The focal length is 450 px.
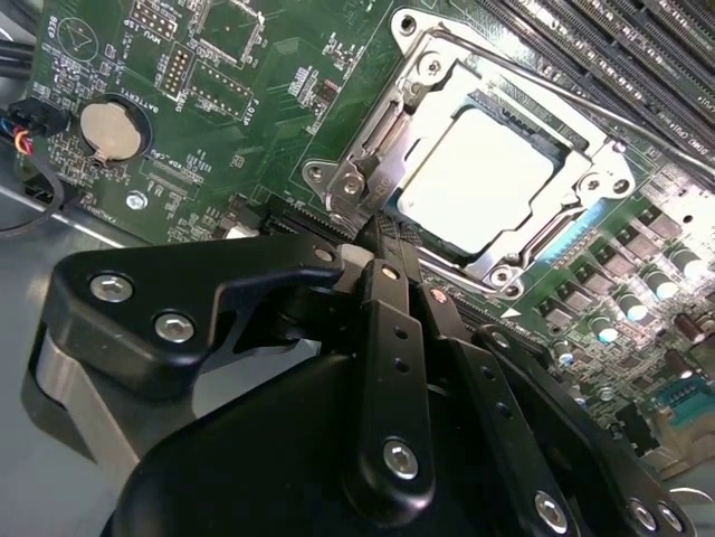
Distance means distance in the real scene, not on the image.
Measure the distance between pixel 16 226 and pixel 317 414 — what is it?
132mm

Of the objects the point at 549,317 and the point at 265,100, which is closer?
the point at 265,100

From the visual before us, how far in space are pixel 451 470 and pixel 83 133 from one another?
15.3 centimetres

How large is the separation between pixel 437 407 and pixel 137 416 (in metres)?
0.054

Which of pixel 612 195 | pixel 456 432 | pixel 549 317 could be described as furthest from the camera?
pixel 549 317

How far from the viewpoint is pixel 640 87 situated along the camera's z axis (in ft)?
0.450

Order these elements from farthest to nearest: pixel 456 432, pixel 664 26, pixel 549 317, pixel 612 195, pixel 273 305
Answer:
pixel 549 317 > pixel 612 195 > pixel 664 26 > pixel 273 305 > pixel 456 432

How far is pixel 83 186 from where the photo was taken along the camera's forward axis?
0.165 m

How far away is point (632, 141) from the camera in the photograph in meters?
0.148

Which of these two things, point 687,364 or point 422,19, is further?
point 687,364

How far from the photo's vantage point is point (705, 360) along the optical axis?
191 millimetres

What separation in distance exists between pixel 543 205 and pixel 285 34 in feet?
0.337

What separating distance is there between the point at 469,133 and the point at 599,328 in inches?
4.16

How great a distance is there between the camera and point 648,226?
0.159 m

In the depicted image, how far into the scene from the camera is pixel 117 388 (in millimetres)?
67

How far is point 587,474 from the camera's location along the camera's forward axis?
8.7 centimetres

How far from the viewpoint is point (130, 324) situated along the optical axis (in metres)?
0.066

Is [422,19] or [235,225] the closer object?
[422,19]

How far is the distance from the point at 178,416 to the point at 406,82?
0.114 m

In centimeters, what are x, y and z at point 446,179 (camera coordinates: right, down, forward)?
(3.1, -2.9, 15.0)

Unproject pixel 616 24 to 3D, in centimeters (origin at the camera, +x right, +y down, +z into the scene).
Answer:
(7.6, -7.1, 12.8)

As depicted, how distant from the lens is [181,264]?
0.083 metres

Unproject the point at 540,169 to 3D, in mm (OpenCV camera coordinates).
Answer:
(62, -32, 148)
